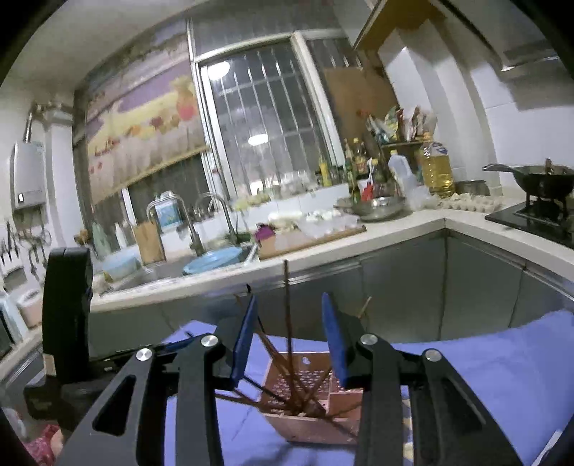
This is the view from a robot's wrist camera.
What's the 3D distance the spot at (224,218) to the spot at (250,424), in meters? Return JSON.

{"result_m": 1.042}

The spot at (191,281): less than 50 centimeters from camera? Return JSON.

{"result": false}

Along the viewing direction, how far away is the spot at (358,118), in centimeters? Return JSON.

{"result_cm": 110.8}

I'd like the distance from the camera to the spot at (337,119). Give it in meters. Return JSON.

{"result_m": 1.122}

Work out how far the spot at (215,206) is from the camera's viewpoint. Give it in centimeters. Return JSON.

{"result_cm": 124.6}

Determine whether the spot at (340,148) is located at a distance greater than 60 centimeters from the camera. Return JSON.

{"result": true}

